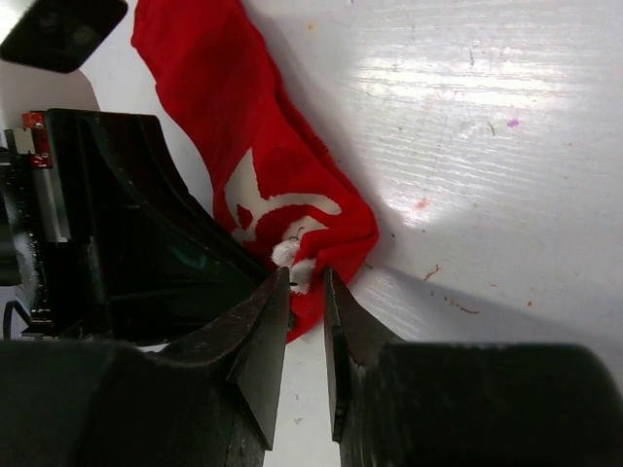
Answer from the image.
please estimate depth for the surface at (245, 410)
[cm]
8.2 cm
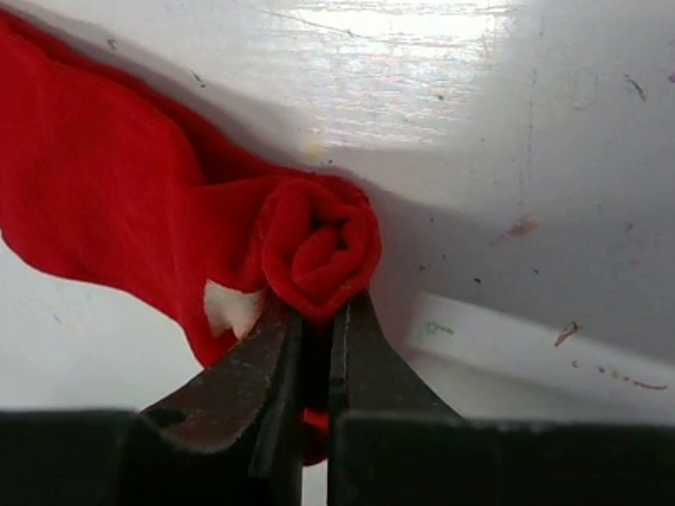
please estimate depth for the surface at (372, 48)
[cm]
12.2 cm
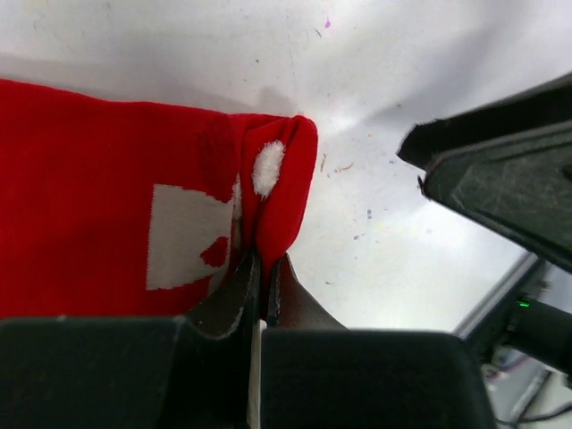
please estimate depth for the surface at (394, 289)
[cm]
24.7 cm
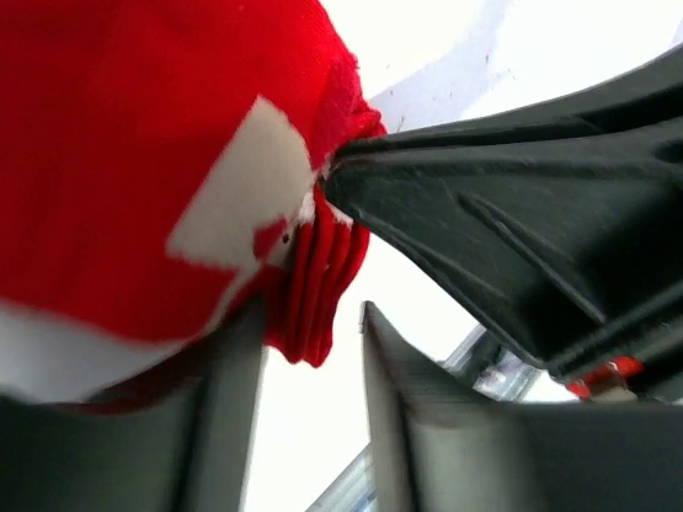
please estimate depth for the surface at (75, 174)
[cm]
7.7 cm
